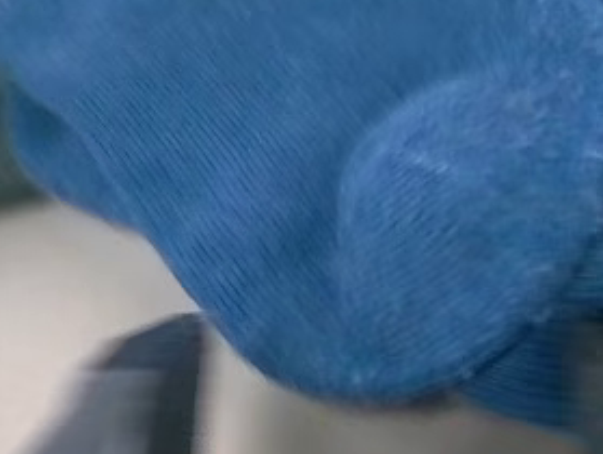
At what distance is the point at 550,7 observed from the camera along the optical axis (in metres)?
0.112

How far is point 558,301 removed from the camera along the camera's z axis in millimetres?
95

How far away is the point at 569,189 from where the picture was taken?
0.095 m

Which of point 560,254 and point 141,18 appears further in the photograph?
point 141,18

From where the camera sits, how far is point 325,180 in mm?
114

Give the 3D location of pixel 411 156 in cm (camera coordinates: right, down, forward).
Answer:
(1.4, -0.9, 10.5)

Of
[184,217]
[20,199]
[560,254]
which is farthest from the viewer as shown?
[20,199]

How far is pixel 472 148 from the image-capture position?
10.2cm

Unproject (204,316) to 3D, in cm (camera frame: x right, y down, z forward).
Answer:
(-1.2, 1.1, 10.8)

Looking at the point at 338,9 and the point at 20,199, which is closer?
the point at 338,9

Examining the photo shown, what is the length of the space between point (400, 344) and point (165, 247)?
39 millimetres

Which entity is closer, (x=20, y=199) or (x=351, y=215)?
(x=351, y=215)

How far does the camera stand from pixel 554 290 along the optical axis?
0.094m

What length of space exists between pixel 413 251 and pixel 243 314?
0.078ft

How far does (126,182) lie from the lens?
12.7 centimetres

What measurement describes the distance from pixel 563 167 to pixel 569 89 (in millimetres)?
12

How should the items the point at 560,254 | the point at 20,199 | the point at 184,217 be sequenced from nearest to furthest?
1. the point at 560,254
2. the point at 184,217
3. the point at 20,199

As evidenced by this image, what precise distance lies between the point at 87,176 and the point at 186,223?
0.037 m

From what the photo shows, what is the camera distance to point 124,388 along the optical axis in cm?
8.5

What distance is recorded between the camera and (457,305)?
3.77 inches

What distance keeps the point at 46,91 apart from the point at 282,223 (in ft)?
0.183

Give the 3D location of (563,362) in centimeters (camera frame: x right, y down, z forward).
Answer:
(3.0, 1.6, 9.7)
